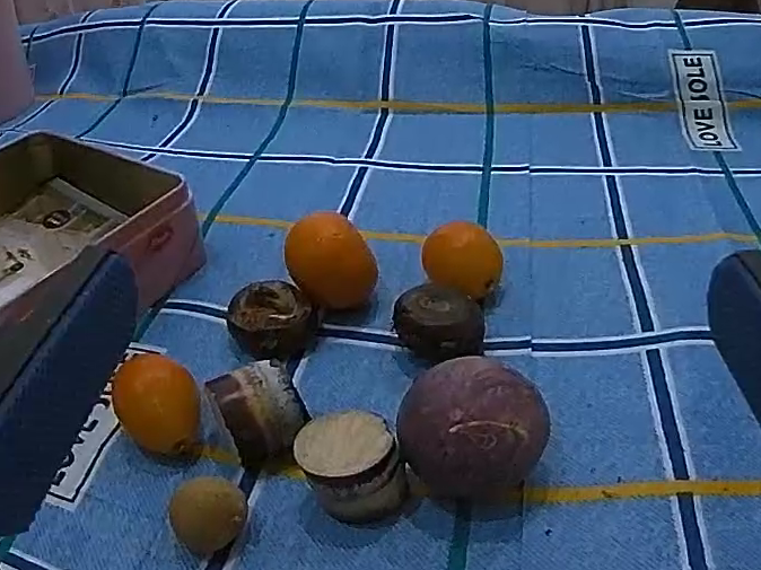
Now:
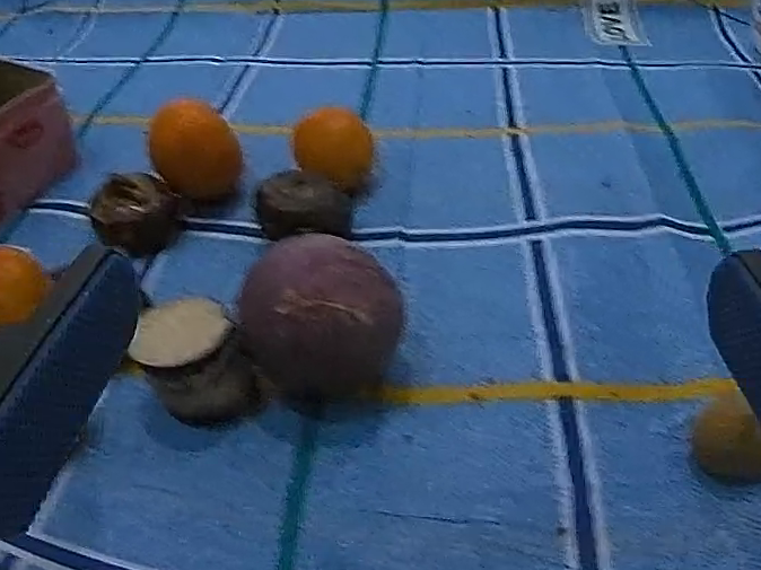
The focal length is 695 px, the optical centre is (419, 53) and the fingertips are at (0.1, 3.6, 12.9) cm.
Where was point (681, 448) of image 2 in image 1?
out of view
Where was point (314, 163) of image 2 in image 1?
[446, 276]
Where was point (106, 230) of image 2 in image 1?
[248, 337]
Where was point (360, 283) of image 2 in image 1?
[519, 403]
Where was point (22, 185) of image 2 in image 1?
[154, 285]
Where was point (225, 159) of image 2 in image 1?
[363, 272]
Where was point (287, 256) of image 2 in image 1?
[448, 379]
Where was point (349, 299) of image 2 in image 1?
[511, 418]
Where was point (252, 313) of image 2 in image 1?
[417, 429]
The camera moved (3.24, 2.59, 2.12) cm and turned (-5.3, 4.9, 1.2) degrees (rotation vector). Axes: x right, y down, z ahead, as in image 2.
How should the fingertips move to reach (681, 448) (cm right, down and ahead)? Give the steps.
In image 1: out of view, so can't triangulate
Depth ≈ 16.7 cm
Right of the camera ≈ 7.6 cm
Down from the camera ≈ 11.4 cm
Offset = (right, down, depth) - fingertips = (7.6, 11.4, 16.7) - (0.1, 3.6, 12.9) = (7.5, 7.8, 3.8) cm
Would the fingertips close on that exact spot? no
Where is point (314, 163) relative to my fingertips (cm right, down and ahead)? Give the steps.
In image 1: (446, 276)
Lens distortion: small
Without the rotation = (446, 276) rotated by (5.3, -4.9, -1.2) degrees = (390, 207)
Parallax in x = 390 - 314 = 76 px
Pixels from centre = 390 - 419 = -29 px
Depth = (focal length · move right - pixels from centre · move ahead) / parallax = (695 · 3.24 - (-29) · 2.12) / 76 = (2251.8 - (-61.48)) / 76 = 2313.28 / 76 = 30.4 cm
Right of the camera = (x - centre x) · depth / focal length = (314 - 419) · 30.4 / 695 = -4.6 cm
Down from the camera = (y - centre y) · depth / focal length = (163 - 53) · 30.4 / 695 = 4.8 cm
Offset = (right, down, depth) - fingertips = (-4.6, 4.8, 30.4) - (0.1, 3.6, 12.9) = (-4.7, 1.2, 17.5) cm
Would the fingertips close on that exact spot? no
